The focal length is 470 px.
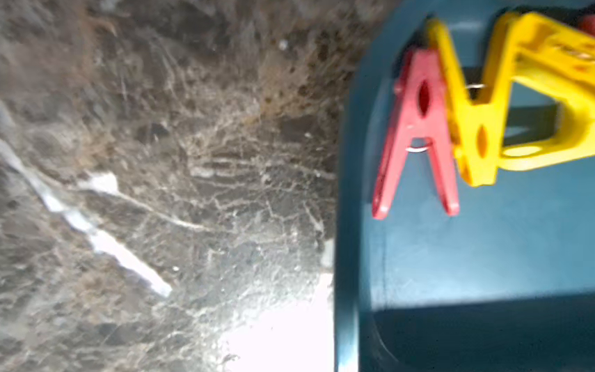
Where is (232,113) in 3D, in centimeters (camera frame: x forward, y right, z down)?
(16.3, -2.1, -2.3)

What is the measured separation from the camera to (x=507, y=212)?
0.563 ft

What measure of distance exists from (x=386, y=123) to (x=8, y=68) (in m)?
0.118

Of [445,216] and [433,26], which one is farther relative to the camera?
[445,216]

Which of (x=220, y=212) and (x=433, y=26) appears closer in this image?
(x=433, y=26)

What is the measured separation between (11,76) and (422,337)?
0.161 meters

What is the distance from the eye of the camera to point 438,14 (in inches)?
5.90

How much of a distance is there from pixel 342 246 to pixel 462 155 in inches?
3.02

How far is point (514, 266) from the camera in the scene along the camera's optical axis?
6.95 inches

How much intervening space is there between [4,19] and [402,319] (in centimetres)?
16.0

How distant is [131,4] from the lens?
0.154 metres

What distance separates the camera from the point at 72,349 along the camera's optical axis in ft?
0.599

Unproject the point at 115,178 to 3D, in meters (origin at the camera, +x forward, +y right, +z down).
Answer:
(0.168, -0.058, -0.003)

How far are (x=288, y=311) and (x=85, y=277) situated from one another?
6.8cm

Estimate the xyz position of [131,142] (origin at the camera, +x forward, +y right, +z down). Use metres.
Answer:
(0.165, -0.052, -0.014)

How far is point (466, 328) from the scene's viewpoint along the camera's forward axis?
0.181m

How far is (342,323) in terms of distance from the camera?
106mm

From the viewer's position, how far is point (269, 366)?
0.615ft

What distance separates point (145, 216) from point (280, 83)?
62 millimetres

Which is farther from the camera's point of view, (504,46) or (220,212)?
(220,212)

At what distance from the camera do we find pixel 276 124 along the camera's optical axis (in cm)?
16.5
